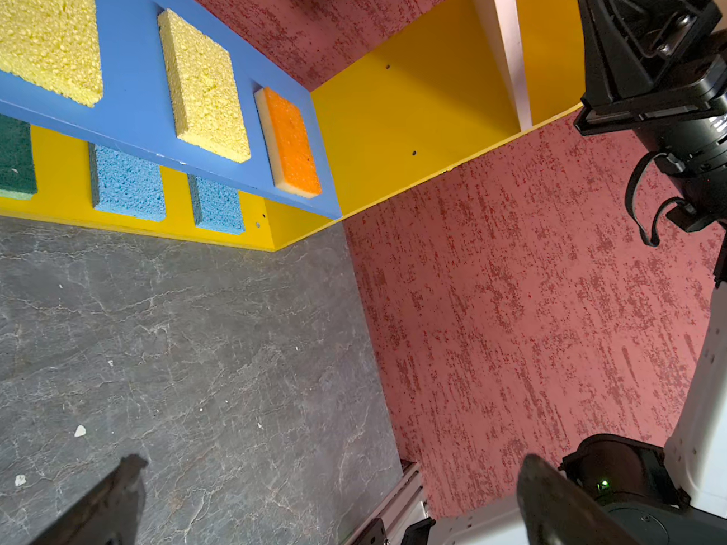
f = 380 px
Q: depth of the surface at [322, 450]
[A] 37.3 cm
[B] 58.5 cm
A: [B] 58.5 cm
Q: is the surface at [440, 28] more distant from the lens than the surface at [413, 326]
[A] No
[B] Yes
A: [A] No
Q: Which one is deeper in the image, the surface at [74, 117] or the surface at [140, 431]?
[A] the surface at [74, 117]
[B] the surface at [140, 431]
A: [B] the surface at [140, 431]
Q: What's the distance from my viewpoint to the surface at [351, 342]?
[A] 128.1 cm
[B] 76.1 cm
[C] 26.9 cm
[D] 45.2 cm
A: [B] 76.1 cm
Q: depth of the surface at [445, 333]
[A] 295.6 cm
[B] 157.5 cm
[C] 83.9 cm
A: [C] 83.9 cm
